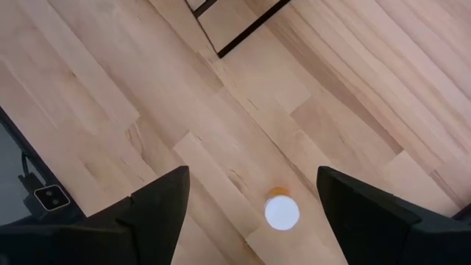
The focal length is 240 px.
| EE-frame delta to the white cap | right by 2 in, down by 6 in, forward by 6 in |
